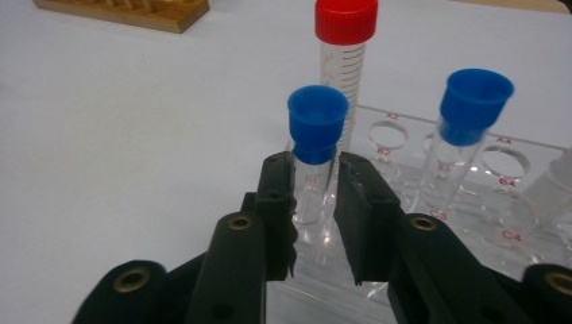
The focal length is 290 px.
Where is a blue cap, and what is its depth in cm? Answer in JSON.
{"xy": [319, 104], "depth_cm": 7.4}
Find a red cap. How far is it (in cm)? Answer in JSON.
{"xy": [346, 16], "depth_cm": 9.2}
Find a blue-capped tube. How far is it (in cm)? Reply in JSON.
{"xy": [479, 91], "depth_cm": 8.9}
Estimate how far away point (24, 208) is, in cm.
20.2
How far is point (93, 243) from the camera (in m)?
0.183
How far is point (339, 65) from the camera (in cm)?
10.7
